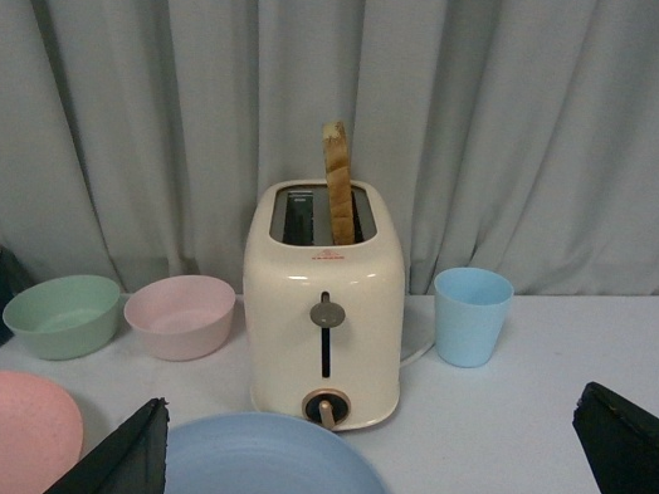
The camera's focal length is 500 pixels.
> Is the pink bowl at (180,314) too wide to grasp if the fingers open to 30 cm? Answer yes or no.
No.
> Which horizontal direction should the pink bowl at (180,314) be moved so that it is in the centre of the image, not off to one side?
Right.
